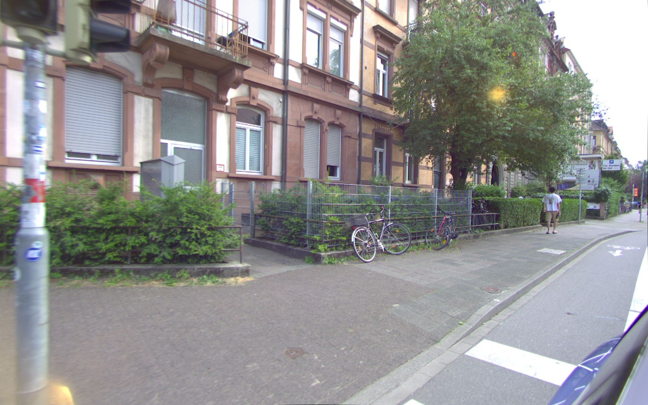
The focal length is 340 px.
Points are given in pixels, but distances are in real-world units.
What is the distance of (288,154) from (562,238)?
9.29m

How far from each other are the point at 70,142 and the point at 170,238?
418 centimetres

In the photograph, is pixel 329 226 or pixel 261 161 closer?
pixel 329 226

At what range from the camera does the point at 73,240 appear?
4852mm

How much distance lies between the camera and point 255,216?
8.17 meters

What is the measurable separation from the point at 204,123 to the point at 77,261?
5218mm

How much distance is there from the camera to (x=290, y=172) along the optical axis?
11.2m

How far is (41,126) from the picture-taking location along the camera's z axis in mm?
6825

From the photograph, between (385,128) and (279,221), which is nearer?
(279,221)

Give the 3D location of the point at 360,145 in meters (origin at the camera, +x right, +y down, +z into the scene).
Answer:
(1.70, -2.09, 13.78)

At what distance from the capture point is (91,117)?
757cm

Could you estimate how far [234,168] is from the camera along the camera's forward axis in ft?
32.4

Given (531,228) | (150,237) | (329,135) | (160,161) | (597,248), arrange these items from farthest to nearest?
(531,228), (329,135), (597,248), (160,161), (150,237)

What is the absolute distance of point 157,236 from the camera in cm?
514

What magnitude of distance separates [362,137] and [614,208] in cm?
2371

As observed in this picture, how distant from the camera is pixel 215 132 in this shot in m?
9.44

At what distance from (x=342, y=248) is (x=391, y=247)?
142 cm

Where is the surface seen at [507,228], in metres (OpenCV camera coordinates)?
(6.77, 1.05, 12.09)

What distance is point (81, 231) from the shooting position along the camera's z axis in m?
5.05

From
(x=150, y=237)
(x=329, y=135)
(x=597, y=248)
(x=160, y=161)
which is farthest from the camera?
(x=329, y=135)

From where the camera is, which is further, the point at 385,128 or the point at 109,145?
the point at 385,128

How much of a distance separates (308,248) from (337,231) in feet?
2.13

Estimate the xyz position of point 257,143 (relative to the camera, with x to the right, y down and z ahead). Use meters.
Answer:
(-2.01, -1.71, 10.79)
